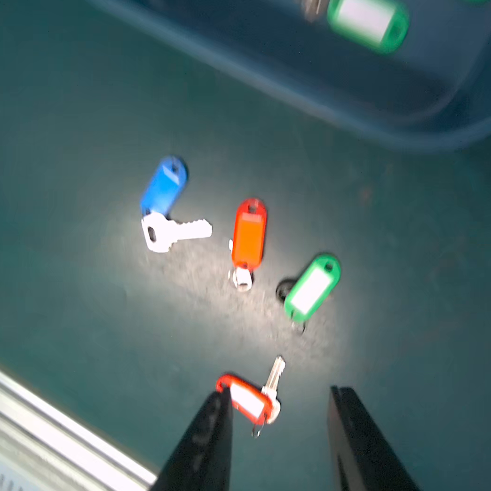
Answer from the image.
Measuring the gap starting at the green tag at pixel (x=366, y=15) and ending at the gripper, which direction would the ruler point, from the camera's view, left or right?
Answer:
Left
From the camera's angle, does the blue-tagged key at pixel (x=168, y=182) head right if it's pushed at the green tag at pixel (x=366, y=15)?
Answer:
Yes
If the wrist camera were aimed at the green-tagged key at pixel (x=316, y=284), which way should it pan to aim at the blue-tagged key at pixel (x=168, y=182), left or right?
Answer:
Left
